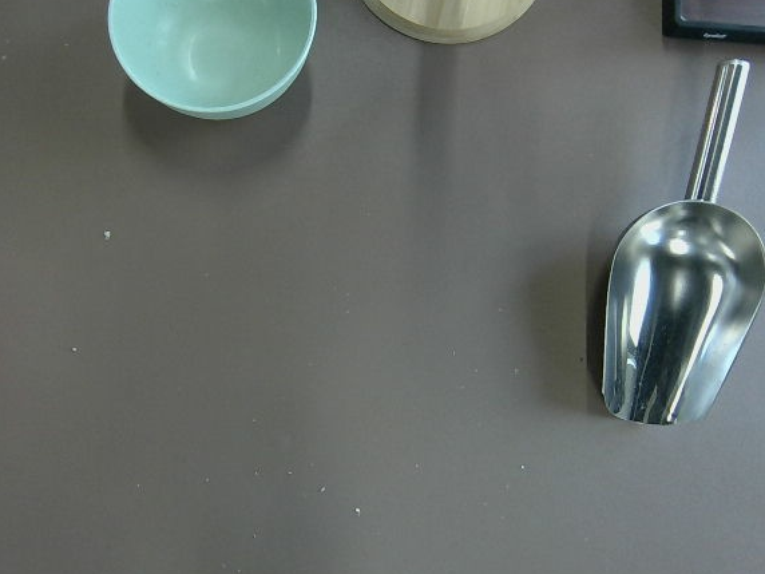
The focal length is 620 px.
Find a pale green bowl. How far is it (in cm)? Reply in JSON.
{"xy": [211, 36], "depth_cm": 44.4}
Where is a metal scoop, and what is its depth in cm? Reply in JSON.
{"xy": [688, 264], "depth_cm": 40.3}
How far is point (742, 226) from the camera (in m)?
0.39
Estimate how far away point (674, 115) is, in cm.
44.8
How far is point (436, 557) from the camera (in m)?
0.41
